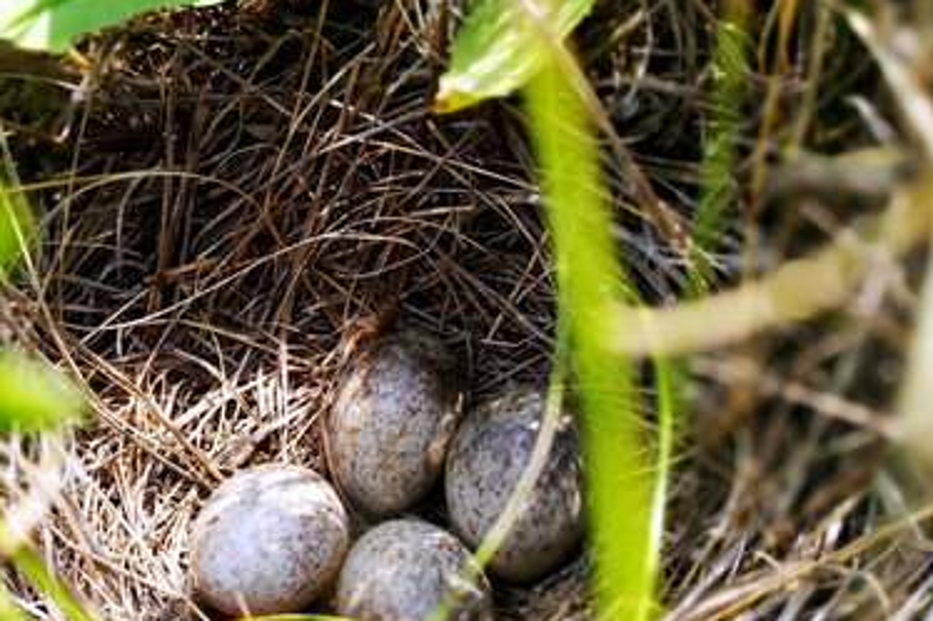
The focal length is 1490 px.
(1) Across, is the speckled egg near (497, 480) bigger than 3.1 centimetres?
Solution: no
